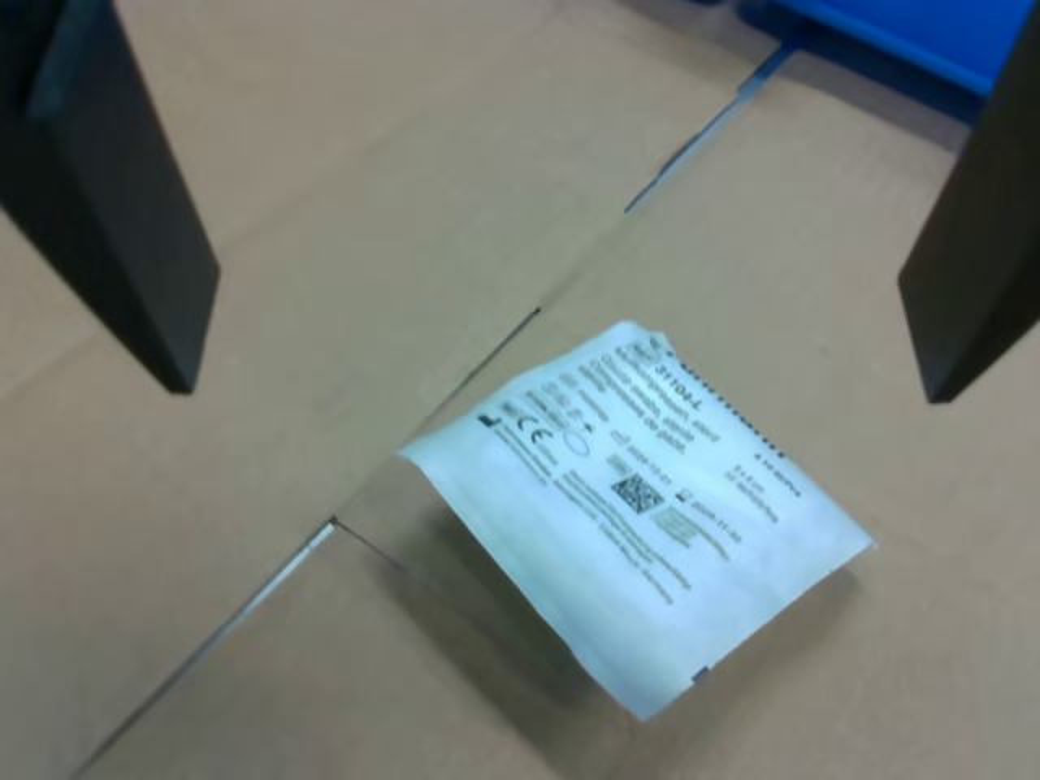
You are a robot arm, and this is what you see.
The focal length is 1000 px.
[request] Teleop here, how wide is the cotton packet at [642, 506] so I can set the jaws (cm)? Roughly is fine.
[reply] 7cm
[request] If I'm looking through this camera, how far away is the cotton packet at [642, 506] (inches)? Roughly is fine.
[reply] 8in
